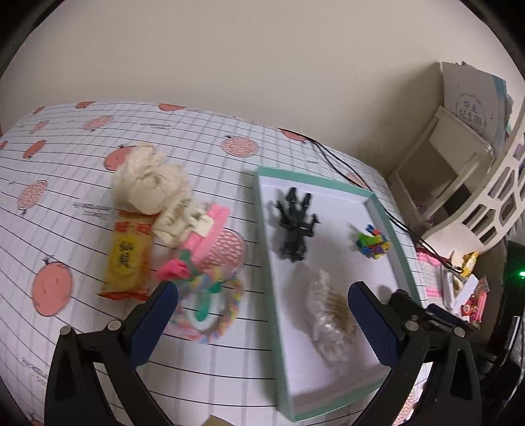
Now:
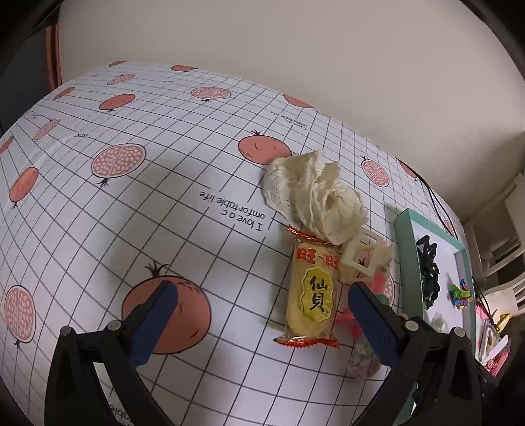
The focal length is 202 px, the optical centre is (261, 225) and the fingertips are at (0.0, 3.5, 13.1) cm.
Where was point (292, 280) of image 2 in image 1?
[110, 248]
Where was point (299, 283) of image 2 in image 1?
[112, 249]
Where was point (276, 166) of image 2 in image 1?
[118, 168]
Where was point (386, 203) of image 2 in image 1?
[243, 170]
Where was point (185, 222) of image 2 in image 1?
[63, 225]
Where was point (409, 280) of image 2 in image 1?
[261, 235]
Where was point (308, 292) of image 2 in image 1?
[117, 254]
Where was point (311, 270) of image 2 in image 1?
[122, 237]
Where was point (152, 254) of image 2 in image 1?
[45, 250]
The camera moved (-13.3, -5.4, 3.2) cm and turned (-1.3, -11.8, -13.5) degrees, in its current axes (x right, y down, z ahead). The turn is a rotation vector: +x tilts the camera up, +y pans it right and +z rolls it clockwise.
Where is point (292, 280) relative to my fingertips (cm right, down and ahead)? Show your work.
In image 1: (110, 248)
Lens distortion: too large to triangulate
Estimated depth ~ 14.4 cm
Right of the camera ~ 2.3 cm
Down from the camera ~ 4.1 cm
From the fingertips = (right, down, depth) - fingertips = (2.3, 4.1, 14.4) - (0.0, 3.5, 13.1) = (2.3, 0.6, 1.3) cm
Between the fingers? maybe
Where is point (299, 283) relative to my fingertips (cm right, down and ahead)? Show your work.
In image 1: (112, 249)
Lens distortion: too large to triangulate
Estimated depth ~ 14.1 cm
Right of the camera ~ 2.8 cm
Down from the camera ~ 4.3 cm
From the fingertips = (right, down, depth) - fingertips = (2.8, 4.3, 14.1) - (0.0, 3.5, 13.1) = (2.8, 0.8, 1.0) cm
Between the fingers? maybe
